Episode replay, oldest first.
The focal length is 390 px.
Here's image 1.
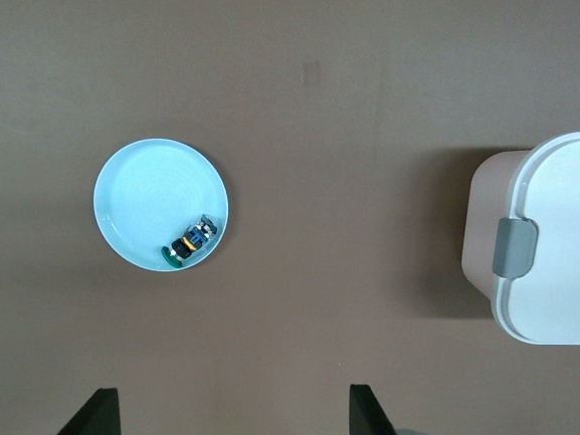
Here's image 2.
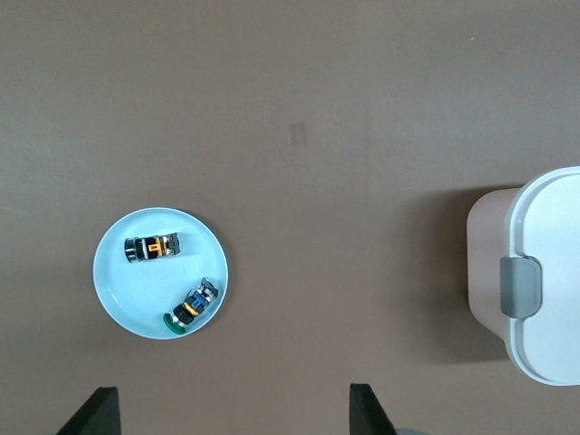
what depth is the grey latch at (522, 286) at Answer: That's 40.1 centimetres.
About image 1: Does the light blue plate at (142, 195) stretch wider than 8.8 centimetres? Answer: Yes.
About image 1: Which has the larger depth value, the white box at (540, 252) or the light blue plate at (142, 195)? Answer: The light blue plate, I'd say.
